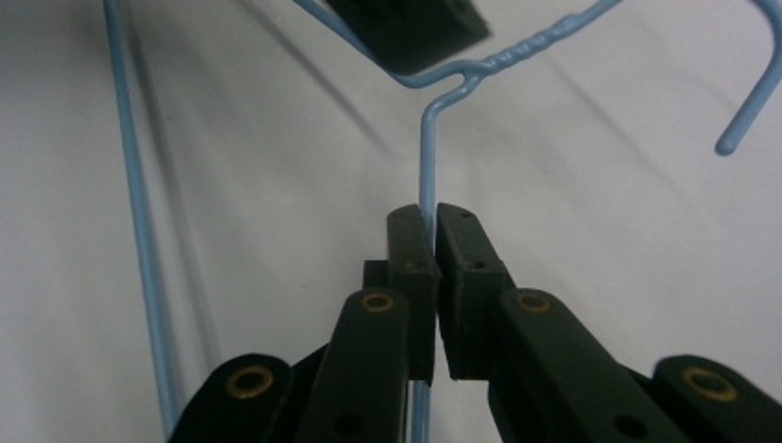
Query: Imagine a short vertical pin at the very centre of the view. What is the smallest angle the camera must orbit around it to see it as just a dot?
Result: about 19 deg
